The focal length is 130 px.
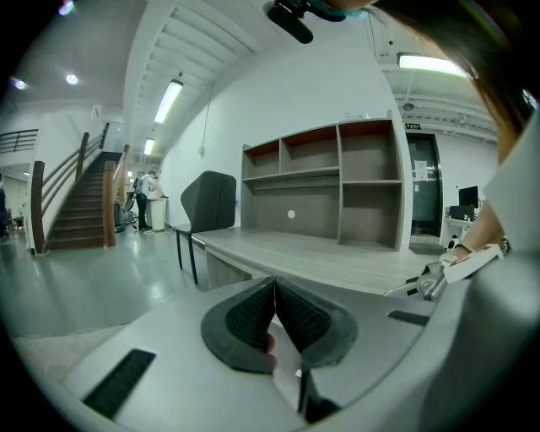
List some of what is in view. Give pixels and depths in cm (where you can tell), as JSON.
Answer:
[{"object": "dark chair", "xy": [207, 202], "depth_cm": 77.6}, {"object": "staircase", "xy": [75, 202]}]

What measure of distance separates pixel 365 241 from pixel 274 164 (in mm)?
705

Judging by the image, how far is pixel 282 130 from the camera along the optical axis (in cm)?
78.3

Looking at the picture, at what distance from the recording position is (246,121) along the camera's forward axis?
0.97 meters

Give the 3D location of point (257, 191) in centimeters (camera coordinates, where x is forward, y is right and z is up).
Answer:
(91.9, -9.6, 17.3)

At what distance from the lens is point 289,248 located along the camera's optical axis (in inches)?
18.87

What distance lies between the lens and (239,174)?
105.8 centimetres

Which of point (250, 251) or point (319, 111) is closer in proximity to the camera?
point (250, 251)

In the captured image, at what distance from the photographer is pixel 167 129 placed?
231.3 centimetres

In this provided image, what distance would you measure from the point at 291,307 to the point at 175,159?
3222mm

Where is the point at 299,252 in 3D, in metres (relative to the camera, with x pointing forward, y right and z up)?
(0.437, 0.100, -0.136)

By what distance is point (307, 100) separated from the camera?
65.1 centimetres

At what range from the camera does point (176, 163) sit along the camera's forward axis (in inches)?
85.25

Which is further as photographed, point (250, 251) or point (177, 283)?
point (177, 283)

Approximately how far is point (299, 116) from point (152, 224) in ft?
11.50

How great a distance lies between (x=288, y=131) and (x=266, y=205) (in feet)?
1.74

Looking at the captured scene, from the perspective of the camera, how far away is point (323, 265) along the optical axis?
0.33 meters

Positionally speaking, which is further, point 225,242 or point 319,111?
point 319,111
